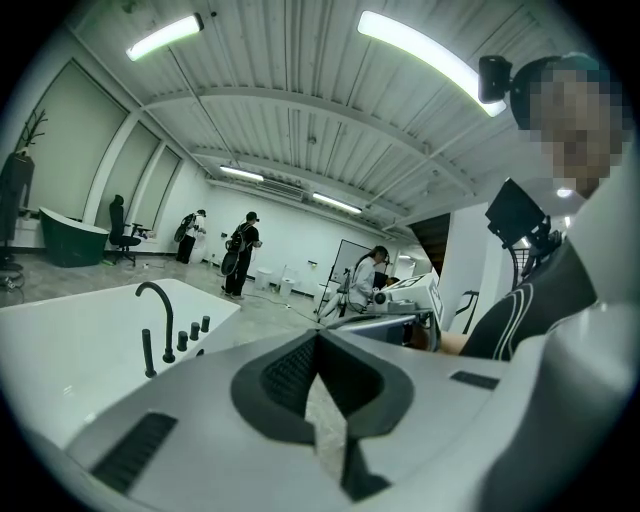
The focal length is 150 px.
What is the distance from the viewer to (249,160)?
270.9 cm

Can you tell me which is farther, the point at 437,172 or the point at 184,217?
the point at 184,217

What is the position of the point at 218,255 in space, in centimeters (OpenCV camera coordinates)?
(-301.8, -0.9, 404.4)

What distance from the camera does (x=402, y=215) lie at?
3.07 metres

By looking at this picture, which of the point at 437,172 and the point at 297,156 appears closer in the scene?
the point at 437,172

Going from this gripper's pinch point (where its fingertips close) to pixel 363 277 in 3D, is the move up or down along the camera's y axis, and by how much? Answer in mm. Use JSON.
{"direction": "down", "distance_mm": 201}

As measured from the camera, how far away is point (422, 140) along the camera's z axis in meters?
1.33

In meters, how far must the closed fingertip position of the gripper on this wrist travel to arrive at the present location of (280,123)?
2.63

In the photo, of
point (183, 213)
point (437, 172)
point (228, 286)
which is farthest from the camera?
point (183, 213)

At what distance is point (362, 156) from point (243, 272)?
8.944 ft

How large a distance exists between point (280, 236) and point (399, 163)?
3.40 m

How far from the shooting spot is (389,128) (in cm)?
131.6

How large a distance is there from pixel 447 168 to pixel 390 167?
2.800 feet

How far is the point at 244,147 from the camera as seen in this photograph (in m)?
2.48

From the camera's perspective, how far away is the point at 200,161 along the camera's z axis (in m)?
2.94

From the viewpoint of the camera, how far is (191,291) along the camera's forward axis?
39.79 inches

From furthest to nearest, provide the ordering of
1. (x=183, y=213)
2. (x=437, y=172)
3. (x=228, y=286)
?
(x=183, y=213) > (x=228, y=286) > (x=437, y=172)

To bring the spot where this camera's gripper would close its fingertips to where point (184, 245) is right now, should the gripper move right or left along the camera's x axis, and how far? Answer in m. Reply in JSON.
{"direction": "left", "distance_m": 3.514}

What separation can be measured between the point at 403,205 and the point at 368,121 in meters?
2.19

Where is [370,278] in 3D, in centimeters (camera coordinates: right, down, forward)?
(61.3, 27.0, 171.8)

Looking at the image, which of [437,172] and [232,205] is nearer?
[437,172]

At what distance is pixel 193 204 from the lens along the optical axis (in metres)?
3.52

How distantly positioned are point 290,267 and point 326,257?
108.3 cm

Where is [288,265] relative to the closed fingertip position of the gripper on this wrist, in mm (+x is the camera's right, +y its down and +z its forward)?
(-879, 227, 4154)

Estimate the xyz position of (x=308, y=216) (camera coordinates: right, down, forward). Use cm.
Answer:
(-30.1, -115.2, 430.4)

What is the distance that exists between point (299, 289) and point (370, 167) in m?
3.50

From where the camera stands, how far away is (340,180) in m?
2.90
